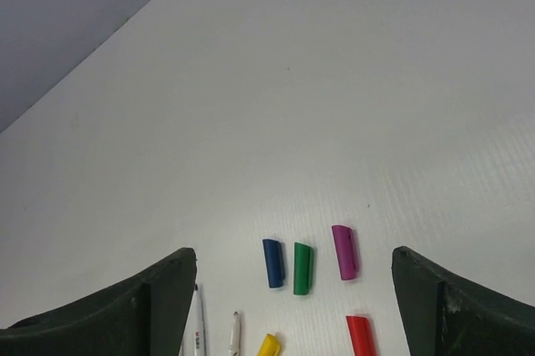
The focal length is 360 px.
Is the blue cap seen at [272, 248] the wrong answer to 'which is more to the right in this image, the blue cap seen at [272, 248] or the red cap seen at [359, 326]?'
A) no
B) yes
B) yes
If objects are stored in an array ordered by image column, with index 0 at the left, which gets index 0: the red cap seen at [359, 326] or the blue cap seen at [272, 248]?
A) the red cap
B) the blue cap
B) the blue cap
